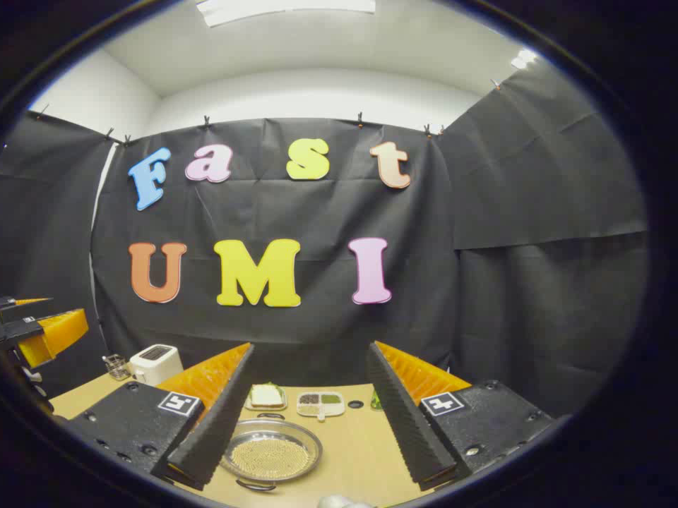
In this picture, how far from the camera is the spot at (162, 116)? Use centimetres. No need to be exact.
81
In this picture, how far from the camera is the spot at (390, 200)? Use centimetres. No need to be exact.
102
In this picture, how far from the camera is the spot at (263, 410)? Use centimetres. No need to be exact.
54
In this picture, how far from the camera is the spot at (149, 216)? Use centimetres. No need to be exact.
75
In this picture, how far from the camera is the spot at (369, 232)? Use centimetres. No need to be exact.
99
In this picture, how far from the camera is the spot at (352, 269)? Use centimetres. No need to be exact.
96
